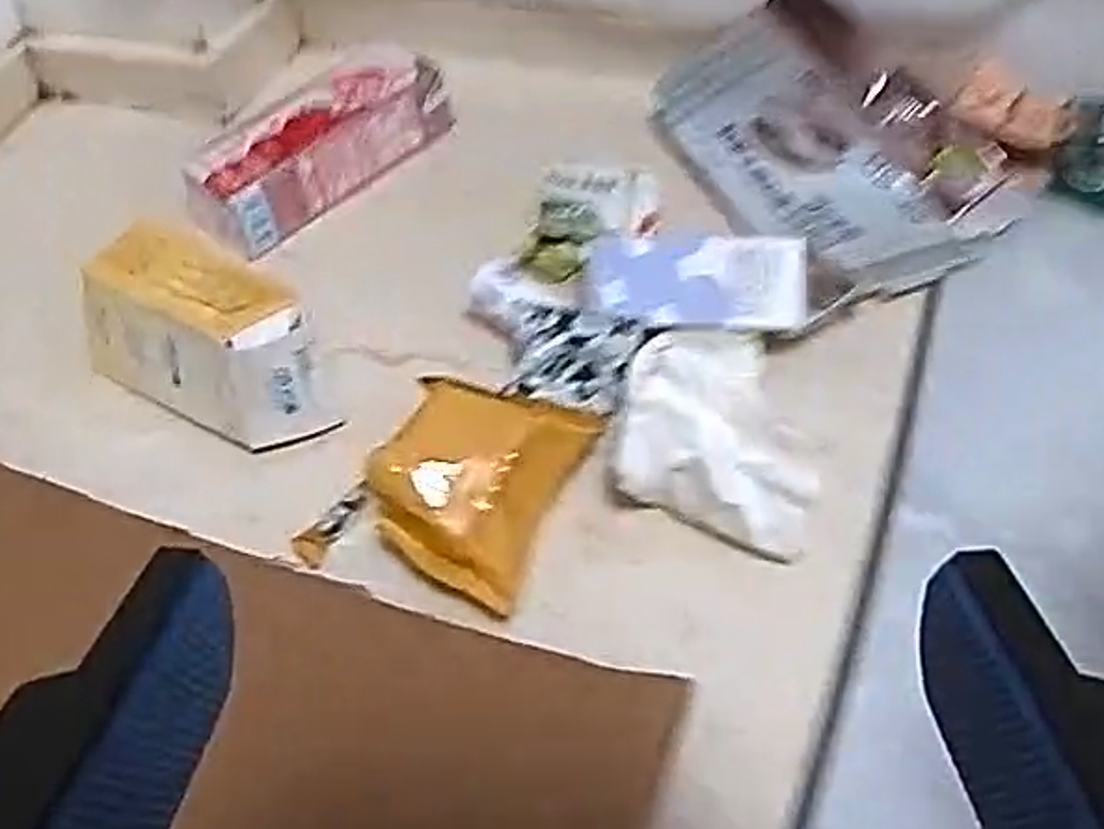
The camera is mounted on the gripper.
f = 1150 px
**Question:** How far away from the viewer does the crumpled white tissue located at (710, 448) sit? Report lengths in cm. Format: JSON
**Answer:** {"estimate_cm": 37.6}

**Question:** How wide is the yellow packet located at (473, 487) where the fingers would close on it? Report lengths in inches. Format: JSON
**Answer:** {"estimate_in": 2.4}

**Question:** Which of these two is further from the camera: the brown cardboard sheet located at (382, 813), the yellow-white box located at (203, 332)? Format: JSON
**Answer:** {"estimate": "yellow-white box"}

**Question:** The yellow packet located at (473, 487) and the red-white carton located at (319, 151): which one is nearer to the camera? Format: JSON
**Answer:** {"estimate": "yellow packet"}

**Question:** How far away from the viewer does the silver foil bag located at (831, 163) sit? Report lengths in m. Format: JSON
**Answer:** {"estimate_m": 0.513}

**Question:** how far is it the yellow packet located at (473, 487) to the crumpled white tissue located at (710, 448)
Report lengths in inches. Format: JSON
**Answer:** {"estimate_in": 3.1}

